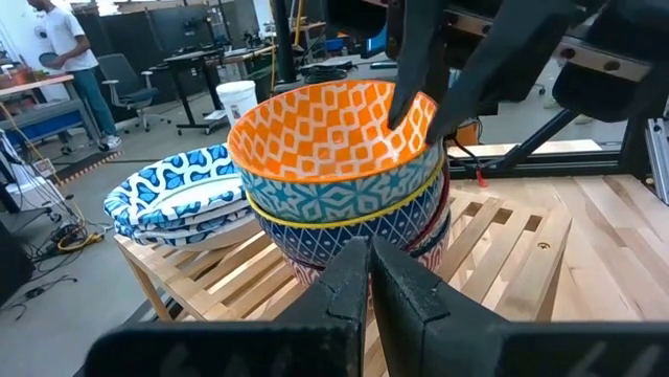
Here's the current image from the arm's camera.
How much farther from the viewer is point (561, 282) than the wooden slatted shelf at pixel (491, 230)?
About 13.6 centimetres.
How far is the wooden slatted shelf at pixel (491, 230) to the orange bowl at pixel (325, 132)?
approx 18.4 centimetres
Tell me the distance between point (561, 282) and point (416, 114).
About 38.4 centimetres, straight-line.
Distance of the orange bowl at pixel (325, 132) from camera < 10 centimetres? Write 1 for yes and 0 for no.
0
